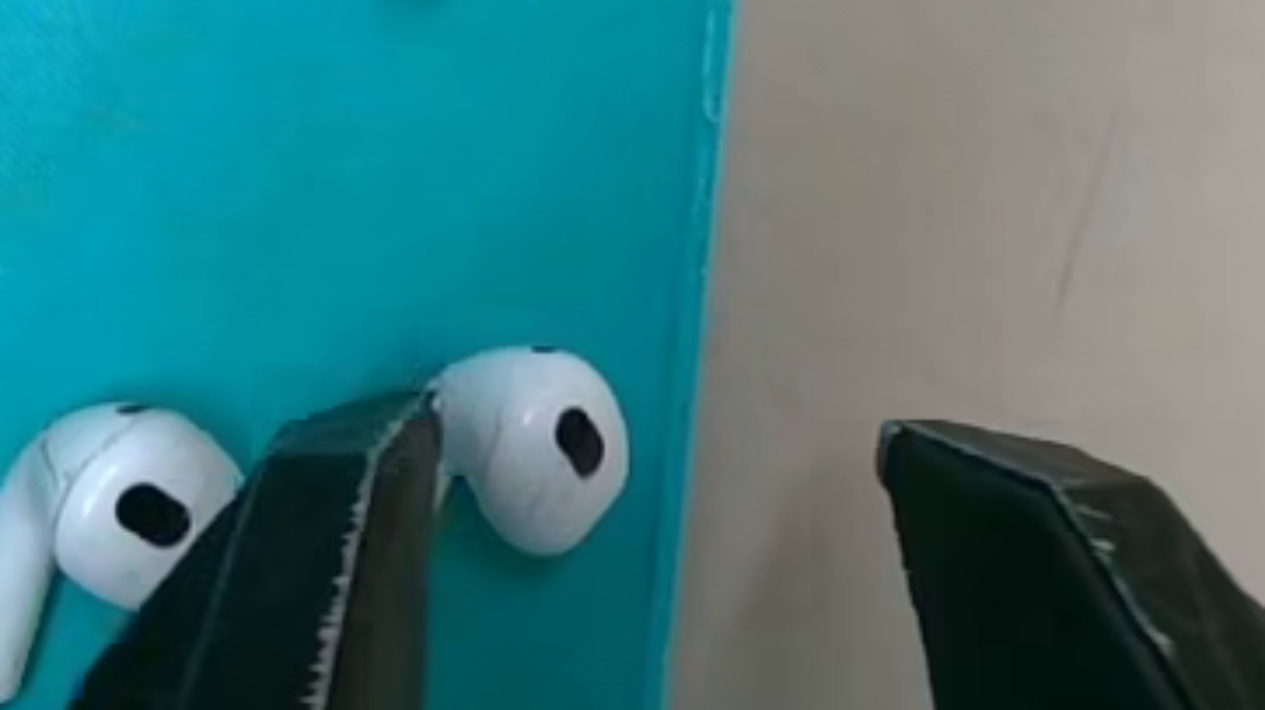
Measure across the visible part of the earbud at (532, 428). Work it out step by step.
Physical span ≈ 1.8 cm
Endpoints: (515, 348), (560, 553)
Apparent span = sqrt((560 - 515)^2 + (553 - 348)^2) = 210 px
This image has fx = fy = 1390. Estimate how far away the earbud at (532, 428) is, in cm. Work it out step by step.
Depth = focal length * physical span / apparent span = 1390 * 1.8 / 210 = 11.9 cm
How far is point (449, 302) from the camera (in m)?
0.12
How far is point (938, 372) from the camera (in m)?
0.13
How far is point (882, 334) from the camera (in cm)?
12.5
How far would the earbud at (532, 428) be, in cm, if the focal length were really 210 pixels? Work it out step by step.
Depth = focal length * physical span / apparent span = 210 * 1.8 / 210 = 1.8 cm
